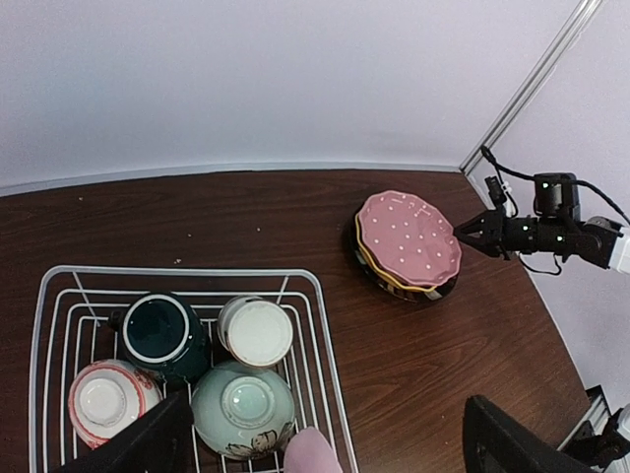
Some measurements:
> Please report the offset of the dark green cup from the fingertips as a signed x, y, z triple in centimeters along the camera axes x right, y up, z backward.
[-15.0, -3.4, -18.5]
